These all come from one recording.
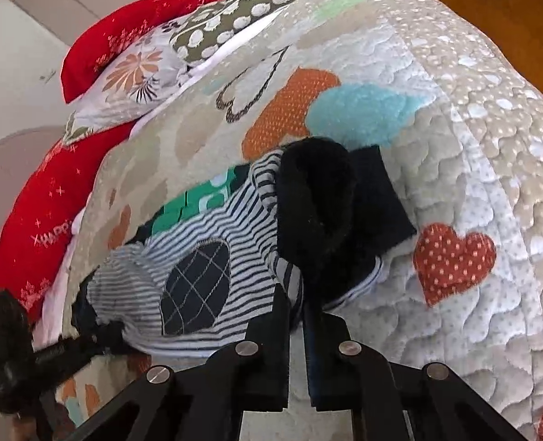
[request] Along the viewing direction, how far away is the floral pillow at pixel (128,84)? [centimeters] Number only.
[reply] 60.4
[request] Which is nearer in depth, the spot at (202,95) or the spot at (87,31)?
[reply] spot at (202,95)
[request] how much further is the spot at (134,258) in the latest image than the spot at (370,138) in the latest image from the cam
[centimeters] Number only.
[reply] 12.3
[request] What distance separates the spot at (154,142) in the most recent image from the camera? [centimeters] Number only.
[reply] 47.4
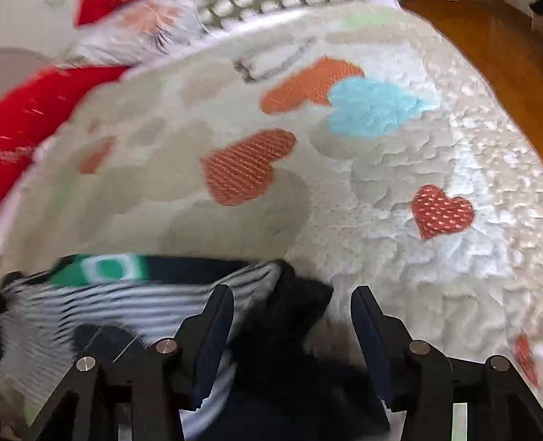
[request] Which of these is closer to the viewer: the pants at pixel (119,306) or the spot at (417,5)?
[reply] pants at pixel (119,306)
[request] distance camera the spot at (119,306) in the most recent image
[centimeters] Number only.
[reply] 16.2
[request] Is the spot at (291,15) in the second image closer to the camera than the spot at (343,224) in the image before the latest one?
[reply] no
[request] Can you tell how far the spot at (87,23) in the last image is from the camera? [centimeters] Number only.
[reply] 54.6
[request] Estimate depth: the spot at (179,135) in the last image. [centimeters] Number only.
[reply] 32.0
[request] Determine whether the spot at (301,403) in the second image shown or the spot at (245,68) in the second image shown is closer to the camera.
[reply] spot at (301,403) in the second image shown
